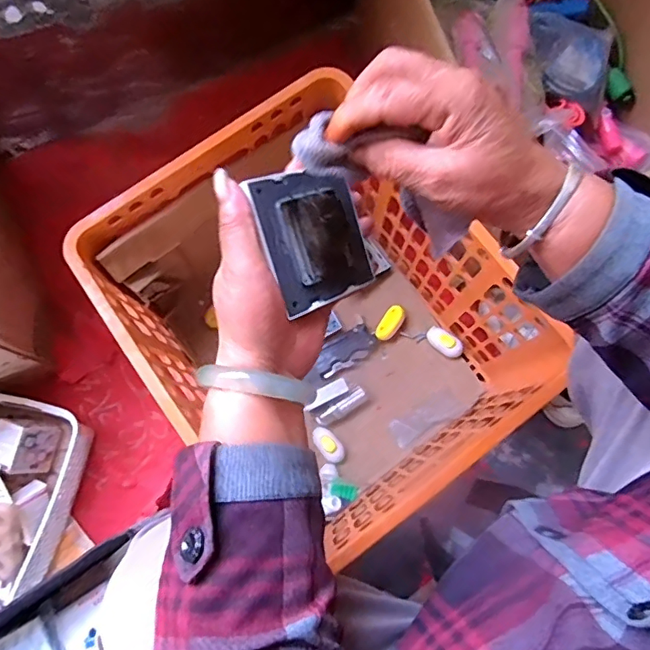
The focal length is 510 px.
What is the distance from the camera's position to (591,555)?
0.257 meters

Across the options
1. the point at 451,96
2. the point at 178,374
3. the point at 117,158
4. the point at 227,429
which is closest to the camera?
the point at 451,96

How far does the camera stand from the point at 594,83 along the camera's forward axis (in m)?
0.750

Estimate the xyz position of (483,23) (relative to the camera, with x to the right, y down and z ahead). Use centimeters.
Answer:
(21.9, -41.7, 70.7)

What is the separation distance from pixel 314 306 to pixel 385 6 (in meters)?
0.595

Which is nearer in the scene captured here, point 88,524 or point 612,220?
point 612,220

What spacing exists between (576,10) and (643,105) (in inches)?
6.69

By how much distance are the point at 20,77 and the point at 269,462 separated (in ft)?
2.680

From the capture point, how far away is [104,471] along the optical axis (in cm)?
79.5

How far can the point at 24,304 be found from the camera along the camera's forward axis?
742 millimetres

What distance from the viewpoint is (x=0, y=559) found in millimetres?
717

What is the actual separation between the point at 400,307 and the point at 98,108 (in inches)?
24.54

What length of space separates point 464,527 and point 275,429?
0.587 m

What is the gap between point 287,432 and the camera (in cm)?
30.8

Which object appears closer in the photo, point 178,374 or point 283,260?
point 283,260

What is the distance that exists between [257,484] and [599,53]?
795mm

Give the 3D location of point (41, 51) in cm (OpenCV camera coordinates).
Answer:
(-42.6, -41.2, 77.1)

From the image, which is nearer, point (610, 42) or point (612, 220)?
point (612, 220)

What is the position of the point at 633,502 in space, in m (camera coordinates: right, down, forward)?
(0.175, 0.101, 0.290)

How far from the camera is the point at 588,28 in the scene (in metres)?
0.739

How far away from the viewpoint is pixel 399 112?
0.849 feet

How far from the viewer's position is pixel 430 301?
0.832m

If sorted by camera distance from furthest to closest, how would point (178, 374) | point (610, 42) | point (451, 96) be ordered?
point (610, 42) > point (178, 374) > point (451, 96)
